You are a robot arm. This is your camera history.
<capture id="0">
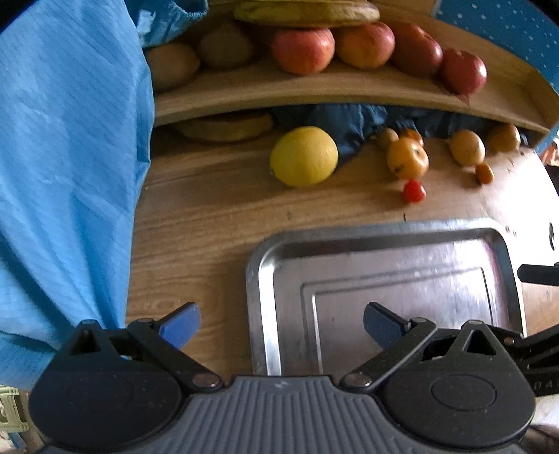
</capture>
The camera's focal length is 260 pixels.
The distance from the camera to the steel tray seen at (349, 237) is 21.1 cm.
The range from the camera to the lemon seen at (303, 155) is 20.9 cm.
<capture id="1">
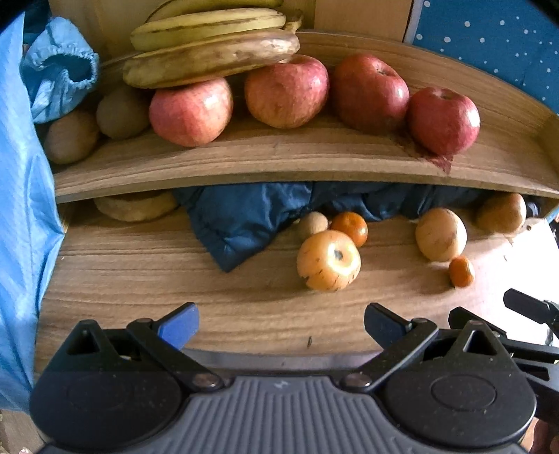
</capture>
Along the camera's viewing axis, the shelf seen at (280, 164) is 18.1 cm out.
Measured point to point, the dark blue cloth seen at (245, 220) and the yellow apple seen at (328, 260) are 7.1 cm apart.
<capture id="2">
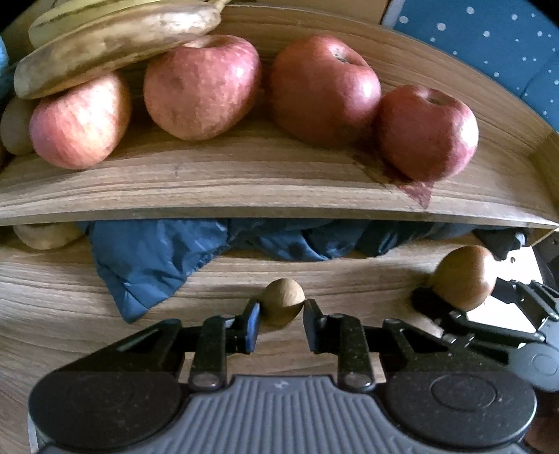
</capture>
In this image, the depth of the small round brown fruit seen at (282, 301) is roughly 14.3 cm.
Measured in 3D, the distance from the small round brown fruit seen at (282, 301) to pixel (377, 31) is 19.1 cm.
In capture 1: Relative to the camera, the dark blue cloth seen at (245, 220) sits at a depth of 19.9 cm.
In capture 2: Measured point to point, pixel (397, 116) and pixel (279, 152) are 7.1 cm apart.
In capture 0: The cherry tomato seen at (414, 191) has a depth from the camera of 23.4 cm.
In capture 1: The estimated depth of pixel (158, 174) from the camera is 17.9 cm.
